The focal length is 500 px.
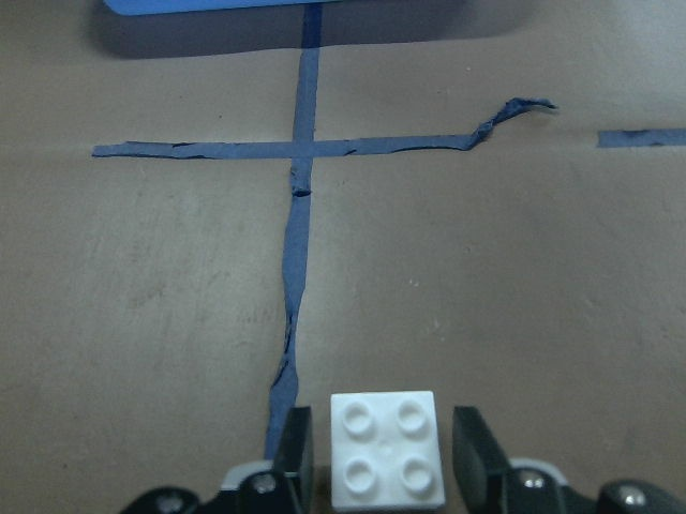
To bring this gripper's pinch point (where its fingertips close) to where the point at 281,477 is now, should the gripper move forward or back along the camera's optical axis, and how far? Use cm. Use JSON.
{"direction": "back", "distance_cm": 4.5}

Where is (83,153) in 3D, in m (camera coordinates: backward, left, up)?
(-0.242, 0.127, 0.050)

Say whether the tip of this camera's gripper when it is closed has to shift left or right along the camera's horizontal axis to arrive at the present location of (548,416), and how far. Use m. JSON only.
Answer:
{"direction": "right", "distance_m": 0.056}

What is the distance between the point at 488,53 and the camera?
26.0 cm

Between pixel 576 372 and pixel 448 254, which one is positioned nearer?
pixel 576 372

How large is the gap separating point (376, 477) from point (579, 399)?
0.08 m

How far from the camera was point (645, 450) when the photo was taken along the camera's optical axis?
0.16 meters

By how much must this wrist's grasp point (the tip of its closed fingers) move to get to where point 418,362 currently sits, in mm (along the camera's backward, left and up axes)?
(-19, -15, 20)

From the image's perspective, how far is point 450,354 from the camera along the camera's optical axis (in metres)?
0.18

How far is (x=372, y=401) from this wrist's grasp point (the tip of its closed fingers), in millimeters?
16

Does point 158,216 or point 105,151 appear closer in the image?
point 158,216

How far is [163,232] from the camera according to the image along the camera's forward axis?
0.21m

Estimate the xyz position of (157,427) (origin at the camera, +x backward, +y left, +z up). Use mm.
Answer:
(-173, 65, -60)

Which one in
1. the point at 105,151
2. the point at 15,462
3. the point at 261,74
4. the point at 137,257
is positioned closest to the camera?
the point at 15,462

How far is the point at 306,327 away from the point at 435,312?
49 mm

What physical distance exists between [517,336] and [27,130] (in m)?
0.25

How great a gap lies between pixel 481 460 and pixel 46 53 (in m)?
0.31

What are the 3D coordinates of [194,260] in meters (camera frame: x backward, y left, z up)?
(-0.207, 0.063, -0.002)

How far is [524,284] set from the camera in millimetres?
192

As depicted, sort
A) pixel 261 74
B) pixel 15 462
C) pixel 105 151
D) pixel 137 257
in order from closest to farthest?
pixel 15 462 → pixel 137 257 → pixel 105 151 → pixel 261 74

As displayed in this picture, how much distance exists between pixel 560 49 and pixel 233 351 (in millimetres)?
222

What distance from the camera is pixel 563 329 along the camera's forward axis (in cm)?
18.2

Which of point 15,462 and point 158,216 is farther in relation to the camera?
point 158,216

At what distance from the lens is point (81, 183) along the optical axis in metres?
0.23

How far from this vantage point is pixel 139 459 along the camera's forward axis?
16.8cm

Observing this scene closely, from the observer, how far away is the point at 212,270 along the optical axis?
0.20 m

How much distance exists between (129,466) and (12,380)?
0.06 metres
